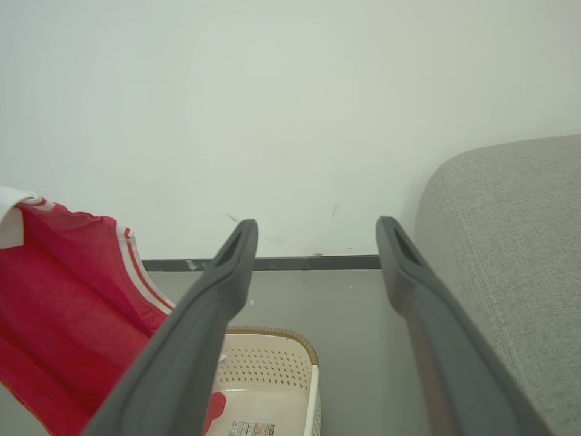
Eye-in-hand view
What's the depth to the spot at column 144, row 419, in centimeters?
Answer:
5.5
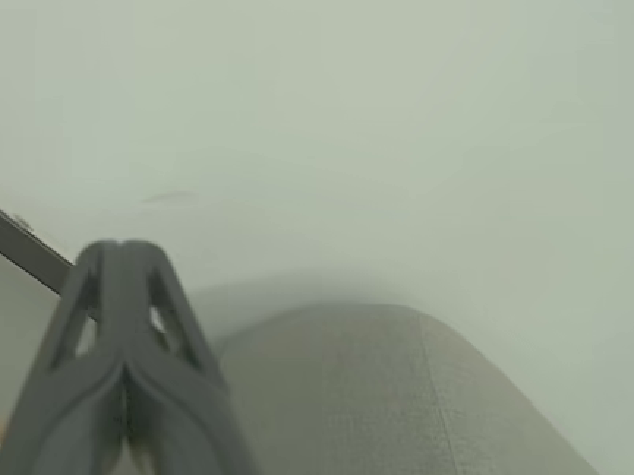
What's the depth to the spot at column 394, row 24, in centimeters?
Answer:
53.9
